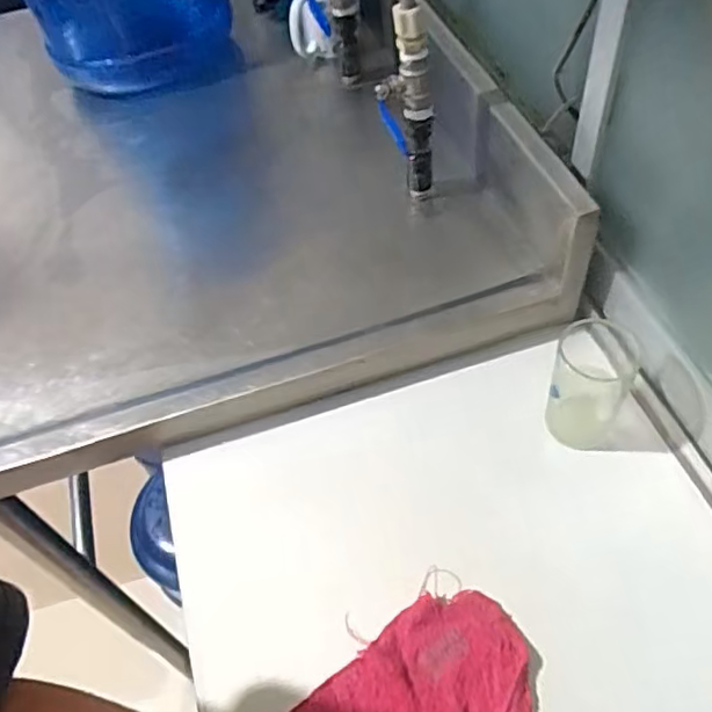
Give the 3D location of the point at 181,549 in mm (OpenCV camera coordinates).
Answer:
(-158, 175, 615)

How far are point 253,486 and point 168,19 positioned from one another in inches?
24.10

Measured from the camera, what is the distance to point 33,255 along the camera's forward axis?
2.367 ft

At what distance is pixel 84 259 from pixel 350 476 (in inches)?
14.82

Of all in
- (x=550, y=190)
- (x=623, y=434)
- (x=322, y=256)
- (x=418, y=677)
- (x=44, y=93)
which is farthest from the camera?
(x=44, y=93)

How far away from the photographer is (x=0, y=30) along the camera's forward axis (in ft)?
3.194

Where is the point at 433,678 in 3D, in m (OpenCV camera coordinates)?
(0.054, 0.228, 0.478)

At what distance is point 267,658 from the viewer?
606 mm

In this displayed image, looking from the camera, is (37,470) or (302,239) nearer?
(37,470)

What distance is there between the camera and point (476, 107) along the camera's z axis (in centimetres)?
66.0

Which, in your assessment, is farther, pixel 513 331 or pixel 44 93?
pixel 44 93

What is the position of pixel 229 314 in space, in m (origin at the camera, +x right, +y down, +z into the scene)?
(-0.124, -0.040, 0.660)

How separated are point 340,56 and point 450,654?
0.704 meters

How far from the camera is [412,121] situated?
64.4cm

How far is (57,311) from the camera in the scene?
2.229 feet

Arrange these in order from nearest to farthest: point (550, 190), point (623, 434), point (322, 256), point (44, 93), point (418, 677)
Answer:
point (418, 677)
point (623, 434)
point (550, 190)
point (322, 256)
point (44, 93)

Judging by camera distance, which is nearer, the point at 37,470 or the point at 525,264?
the point at 37,470

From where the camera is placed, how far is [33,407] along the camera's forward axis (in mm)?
602

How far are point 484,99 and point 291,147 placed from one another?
0.249 metres

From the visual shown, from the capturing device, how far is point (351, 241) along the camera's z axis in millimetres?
707

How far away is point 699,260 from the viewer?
0.568m

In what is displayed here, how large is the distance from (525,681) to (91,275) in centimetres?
55.7

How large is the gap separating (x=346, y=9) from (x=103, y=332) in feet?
1.501
